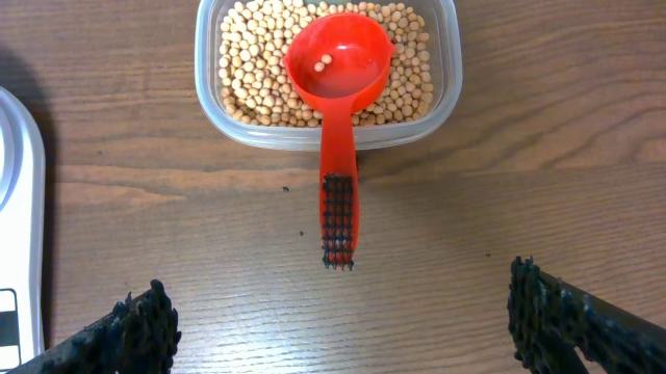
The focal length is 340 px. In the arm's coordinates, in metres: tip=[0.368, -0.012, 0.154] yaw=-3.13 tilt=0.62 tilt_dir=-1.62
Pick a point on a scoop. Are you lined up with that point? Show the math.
Scoop: at (338, 57)
Spot straight below the gripper: (320, 271)
Gap right in the picture ≈ 0.010 m
Gap up in the picture ≈ 0.146 m
Picture right, in the arm's axes = (cos(yaw), sin(yaw)) = (cos(-3.13), sin(-3.13)) = (-1.000, -0.012)
Picture up, in the arm's axes = (-sin(yaw), cos(yaw)) = (0.012, -1.000)
Move = gap right × picture right + gap up × picture up = 0.010 × (-1.000, -0.012) + 0.146 × (0.012, -1.000) = (-0.008, -0.146) m
New position = tip + move = (0.368, -0.012) + (-0.008, -0.146) = (0.360, -0.158) m
Length of the move = √((-0.008)² + (-0.146)²) = 0.146 m
Lined up (within 0.02 m)? 0.146 ≥ 0.02, so no
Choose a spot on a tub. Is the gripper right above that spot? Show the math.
Tub: at (449, 99)
Spot straight below the gripper: (320, 271)
Gap right in the picture ≈ 0.074 m
Gap up in the picture ≈ 0.105 m
Picture right, in the arm's axes = (cos(yaw), sin(yaw)) = (cos(-3.13), sin(-3.13)) = (-1.000, -0.012)
Picture up, in the arm's axes = (-sin(yaw), cos(yaw)) = (0.012, -1.000)
Move = gap right × picture right + gap up × picture up = 0.074 × (-1.000, -0.012) + 0.105 × (0.012, -1.000) = (-0.073, -0.106) m
New position = tip + move = (0.368, -0.012) + (-0.073, -0.106) = (0.295, -0.118) m
Length of the move = √((-0.073)² + (-0.106)²) = 0.129 m
Lined up (within 0.02 m)? 0.129 ≥ 0.02, so no
